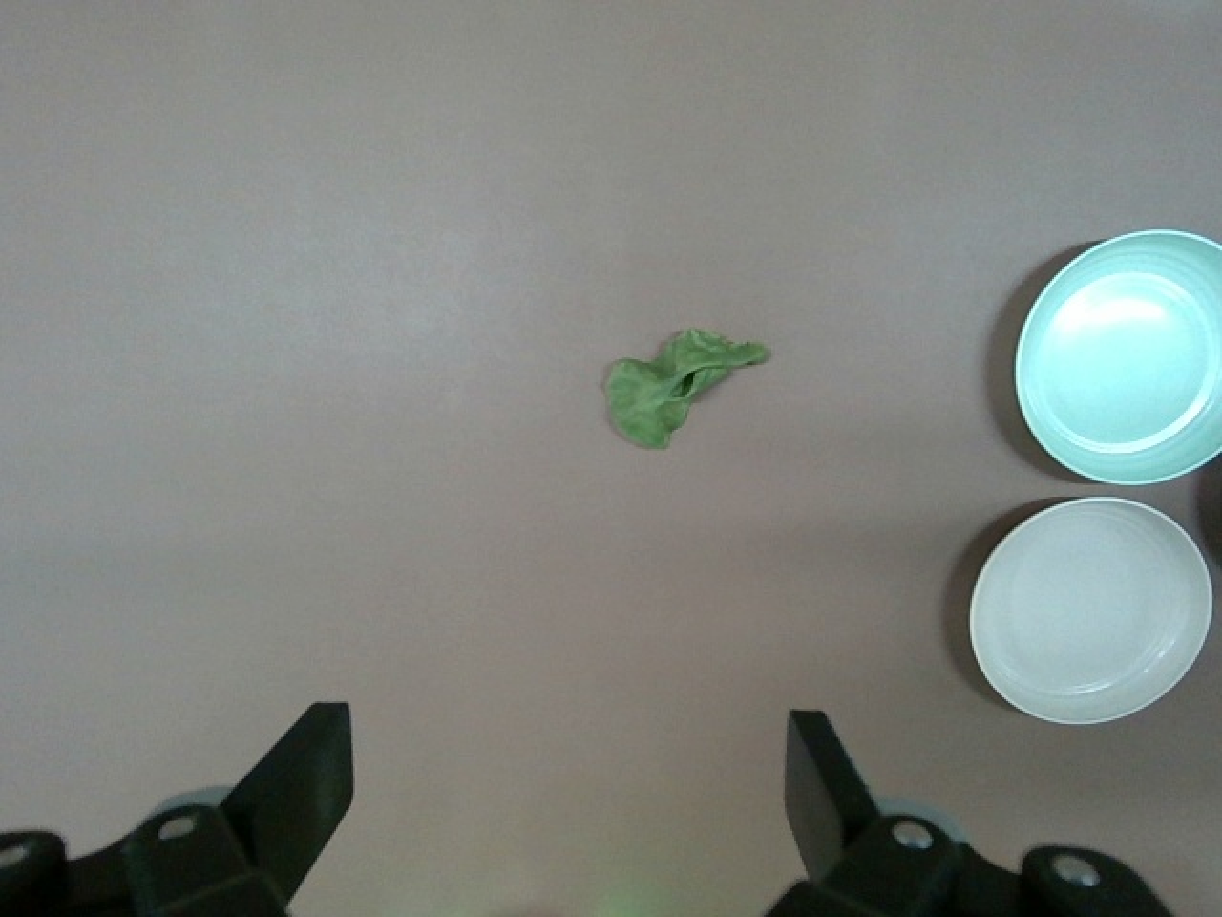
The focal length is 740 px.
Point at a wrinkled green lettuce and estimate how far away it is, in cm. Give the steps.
Pixel: (652, 396)
Edge pixels: (615, 426), (718, 335)
Apparent size = √((718 - 615)² + (426 - 335)²) = 137 px
Real size ≈ 11.2 cm
Distance from the camera = focal length × real size / apparent size = 740 × 11.2 / 137 = 60.5 cm
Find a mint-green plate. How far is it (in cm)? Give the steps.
Pixel: (1117, 363)
Edge pixels: (1118, 237), (1118, 482)
Apparent size = 482 - 237 = 245 px
Real size ≈ 19.3 cm
Distance from the camera = focal length × real size / apparent size = 740 × 19.3 / 245 = 58.3 cm
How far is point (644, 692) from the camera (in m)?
0.659
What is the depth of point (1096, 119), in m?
0.572
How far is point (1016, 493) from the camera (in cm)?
62.1
